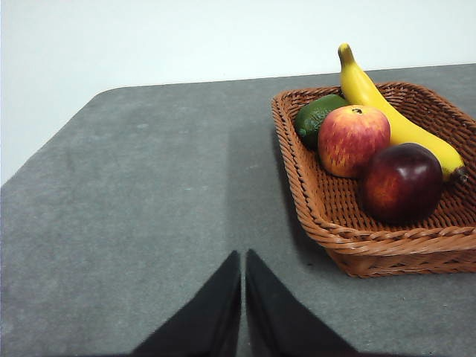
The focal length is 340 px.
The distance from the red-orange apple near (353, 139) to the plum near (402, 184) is 7.4 cm.
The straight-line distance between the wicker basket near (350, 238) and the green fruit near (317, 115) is 20.5 cm.
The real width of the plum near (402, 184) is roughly 6.0 cm.
